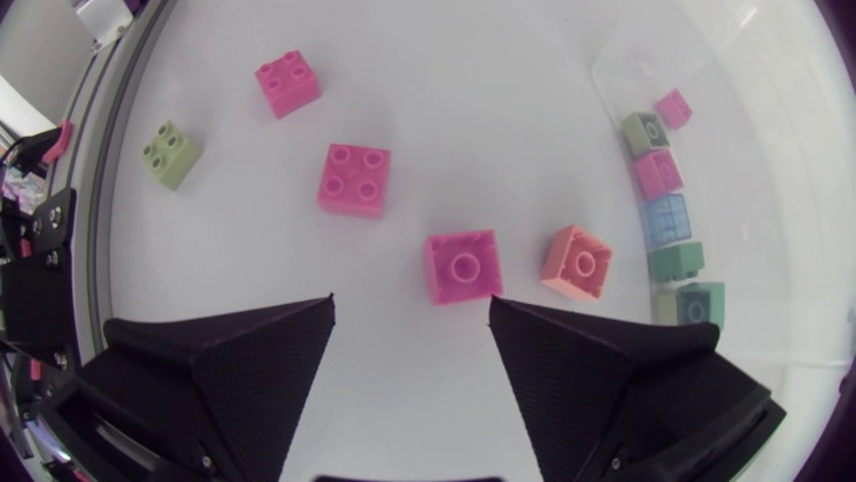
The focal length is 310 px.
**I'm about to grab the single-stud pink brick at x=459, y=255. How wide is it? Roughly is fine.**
Roughly 3 cm.

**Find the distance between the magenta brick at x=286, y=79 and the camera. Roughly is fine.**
Roughly 15 cm.

